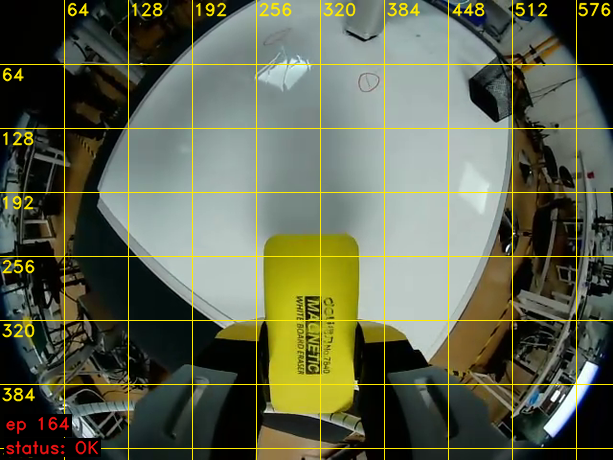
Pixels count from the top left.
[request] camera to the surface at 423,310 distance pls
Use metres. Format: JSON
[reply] {"estimate_m": 0.206}
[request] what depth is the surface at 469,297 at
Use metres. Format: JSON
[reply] {"estimate_m": 0.208}
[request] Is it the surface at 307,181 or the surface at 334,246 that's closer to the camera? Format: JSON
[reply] {"estimate": "surface at 334,246"}
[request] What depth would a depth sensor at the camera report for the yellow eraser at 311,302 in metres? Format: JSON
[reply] {"estimate_m": 0.098}
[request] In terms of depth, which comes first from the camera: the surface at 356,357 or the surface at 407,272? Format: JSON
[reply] {"estimate": "surface at 356,357"}
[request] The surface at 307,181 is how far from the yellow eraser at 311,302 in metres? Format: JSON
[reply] {"estimate_m": 0.134}
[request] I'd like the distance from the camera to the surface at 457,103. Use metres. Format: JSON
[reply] {"estimate_m": 0.198}
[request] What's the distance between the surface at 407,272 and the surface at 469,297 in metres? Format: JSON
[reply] {"estimate_m": 0.121}
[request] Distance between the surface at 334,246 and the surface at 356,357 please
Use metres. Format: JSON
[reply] {"estimate_m": 0.062}
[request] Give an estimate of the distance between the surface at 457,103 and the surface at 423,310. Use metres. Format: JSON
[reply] {"estimate_m": 0.307}
